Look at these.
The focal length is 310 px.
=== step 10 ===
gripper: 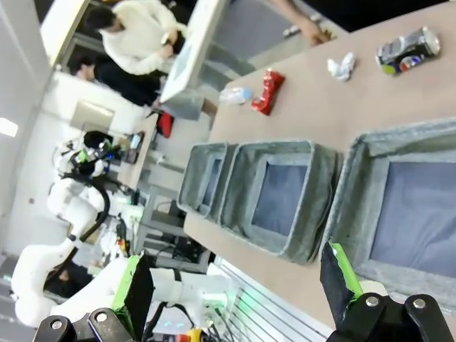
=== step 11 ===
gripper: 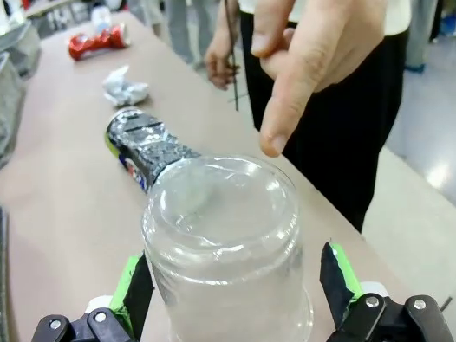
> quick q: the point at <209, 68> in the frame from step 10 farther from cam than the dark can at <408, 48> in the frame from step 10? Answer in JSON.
{"result": true}
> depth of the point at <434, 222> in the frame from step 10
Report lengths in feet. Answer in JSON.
{"result_ft": 1.2}
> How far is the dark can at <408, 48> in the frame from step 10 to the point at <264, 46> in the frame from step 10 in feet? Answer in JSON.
{"result_ft": 9.8}
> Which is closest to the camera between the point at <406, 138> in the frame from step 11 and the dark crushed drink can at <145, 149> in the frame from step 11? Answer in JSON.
{"result": "dark crushed drink can at <145, 149> in the frame from step 11"}
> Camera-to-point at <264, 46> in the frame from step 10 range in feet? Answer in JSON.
{"result_ft": 10.4}
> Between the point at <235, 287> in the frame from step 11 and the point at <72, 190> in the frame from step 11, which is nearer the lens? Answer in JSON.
{"result": "point at <235, 287> in the frame from step 11"}
